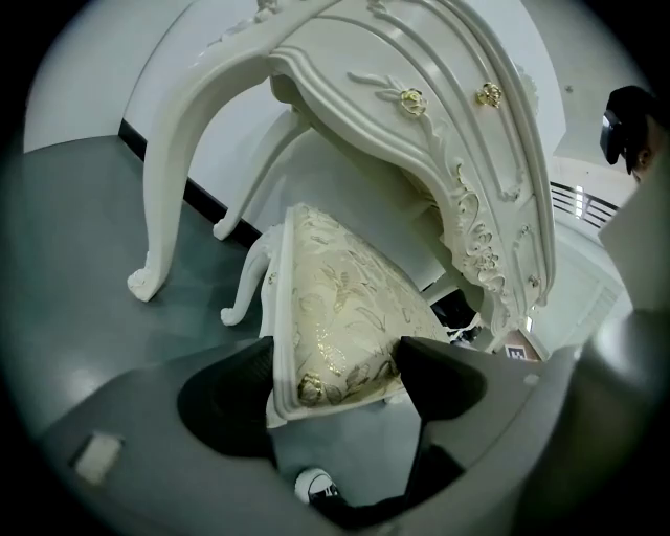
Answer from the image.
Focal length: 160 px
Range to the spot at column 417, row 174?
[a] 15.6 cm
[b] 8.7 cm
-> a
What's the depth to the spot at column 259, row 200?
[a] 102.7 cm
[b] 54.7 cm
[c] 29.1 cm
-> b
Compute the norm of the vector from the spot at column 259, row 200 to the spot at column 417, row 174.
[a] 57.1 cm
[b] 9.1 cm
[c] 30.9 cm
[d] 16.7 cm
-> a
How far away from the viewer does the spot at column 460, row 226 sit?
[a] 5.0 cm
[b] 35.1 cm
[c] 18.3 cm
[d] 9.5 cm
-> c
